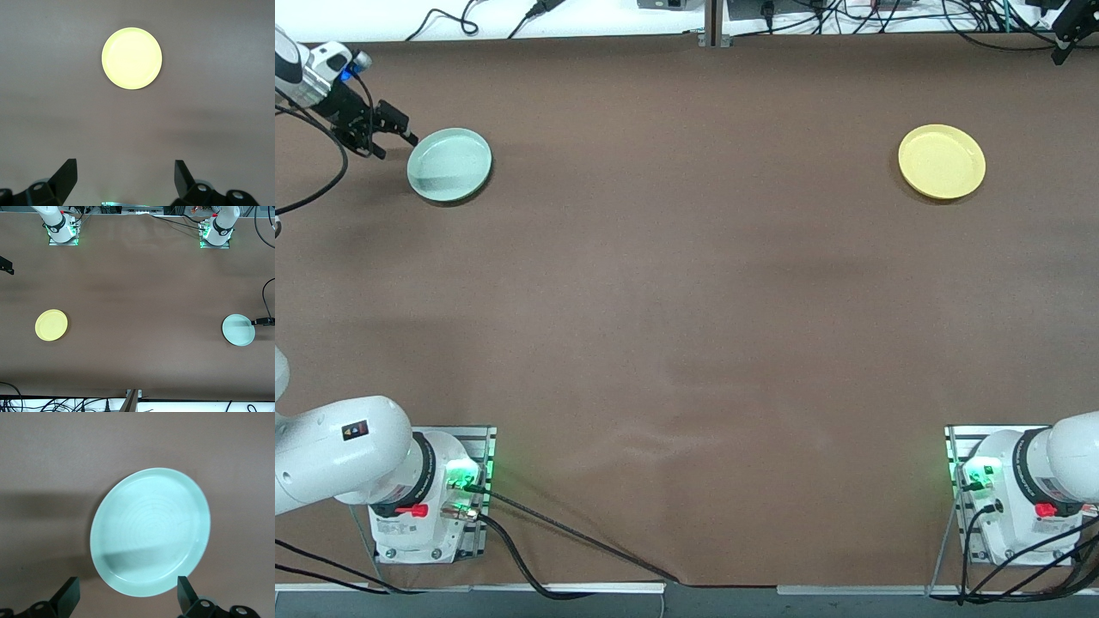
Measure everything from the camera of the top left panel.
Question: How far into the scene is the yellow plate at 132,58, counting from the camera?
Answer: The camera is 52.3cm from the yellow plate at 132,58.

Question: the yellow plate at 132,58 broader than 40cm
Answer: No.

